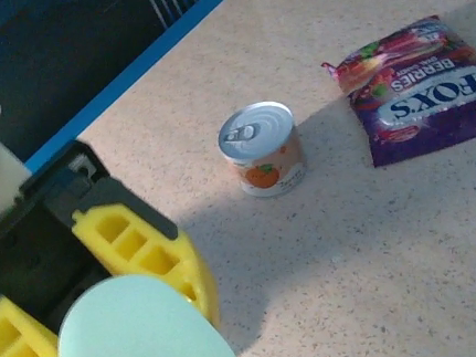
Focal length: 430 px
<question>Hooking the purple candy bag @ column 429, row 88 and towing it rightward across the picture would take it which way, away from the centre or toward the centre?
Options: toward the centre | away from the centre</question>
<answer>away from the centre</answer>
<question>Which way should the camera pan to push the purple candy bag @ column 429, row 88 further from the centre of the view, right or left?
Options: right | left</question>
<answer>left</answer>
